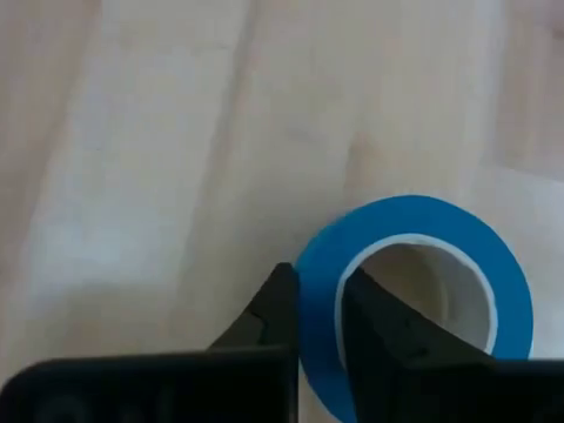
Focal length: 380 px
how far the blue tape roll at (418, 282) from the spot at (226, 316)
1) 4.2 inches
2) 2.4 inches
2

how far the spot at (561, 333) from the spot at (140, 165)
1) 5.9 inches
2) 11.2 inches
1

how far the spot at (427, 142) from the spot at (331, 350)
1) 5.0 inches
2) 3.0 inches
2

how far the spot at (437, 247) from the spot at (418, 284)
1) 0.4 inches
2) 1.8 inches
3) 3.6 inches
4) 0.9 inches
4

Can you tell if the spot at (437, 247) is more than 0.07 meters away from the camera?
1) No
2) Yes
2

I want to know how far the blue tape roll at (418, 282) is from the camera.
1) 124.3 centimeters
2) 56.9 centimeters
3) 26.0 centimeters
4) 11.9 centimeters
4

